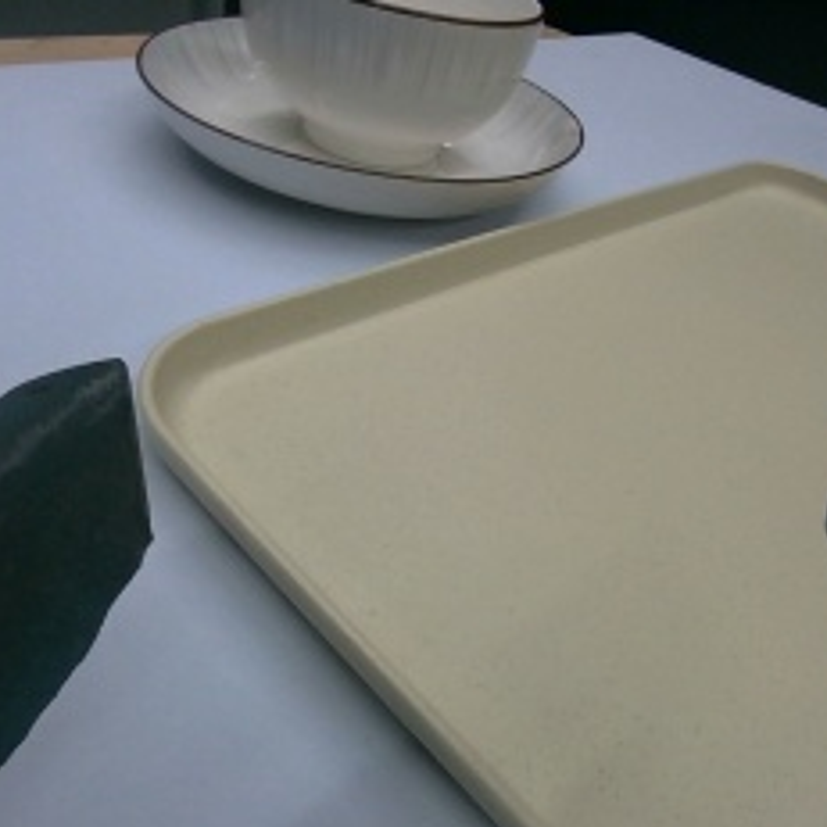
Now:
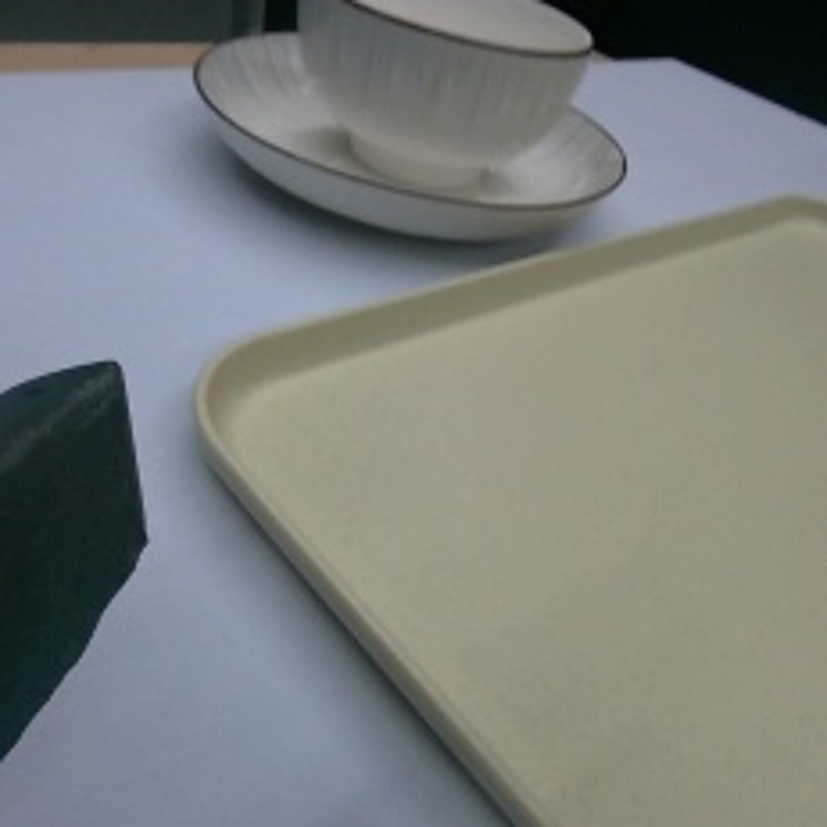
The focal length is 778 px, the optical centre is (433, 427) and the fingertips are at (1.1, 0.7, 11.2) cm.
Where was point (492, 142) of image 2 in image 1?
[446, 118]
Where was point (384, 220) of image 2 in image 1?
[339, 201]
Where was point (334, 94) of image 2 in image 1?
[283, 77]
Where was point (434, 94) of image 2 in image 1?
[382, 70]
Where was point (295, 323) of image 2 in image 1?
[245, 307]
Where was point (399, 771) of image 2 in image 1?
[382, 780]
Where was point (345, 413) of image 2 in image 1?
[301, 397]
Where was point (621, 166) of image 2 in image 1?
[578, 136]
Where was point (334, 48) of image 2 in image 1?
[278, 27]
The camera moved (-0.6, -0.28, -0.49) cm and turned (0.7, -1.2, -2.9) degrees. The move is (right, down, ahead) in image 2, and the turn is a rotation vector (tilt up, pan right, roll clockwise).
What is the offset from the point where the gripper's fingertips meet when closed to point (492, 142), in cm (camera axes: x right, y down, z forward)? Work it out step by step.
In image 1: (446, 118)
Lens distortion: small, but the shift is too small to rely on once the turn is undone
Depth ~ 28.7 cm
Right of the camera = (x - centre x) * depth / focal length = (492 - 433) * 28.7 / 778 = 2.2 cm
Down from the camera = (y - centre y) * depth / focal length = (142 - 427) * 28.7 / 778 = -10.5 cm
From the fingertips = (right, down, depth) - fingertips = (2.2, -10.5, 28.7) - (1.1, 0.7, 11.2) = (1.1, -11.2, 17.5) cm
Would closing now pinch that exact spot? no
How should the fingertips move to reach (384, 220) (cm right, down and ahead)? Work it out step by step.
In image 1: (339, 201)
Lens distortion: small, but the shift is too small to rely on once the turn is undone
Depth ~ 26.9 cm
Right of the camera = (x - centre x) * depth / focal length = (384 - 433) * 26.9 / 778 = -1.7 cm
Down from the camera = (y - centre y) * depth / focal length = (220 - 427) * 26.9 / 778 = -7.2 cm
From the fingertips = (right, down, depth) - fingertips = (-1.7, -7.2, 26.9) - (1.1, 0.7, 11.2) = (-2.8, -7.9, 15.7) cm
Would closing now pinch that exact spot? no
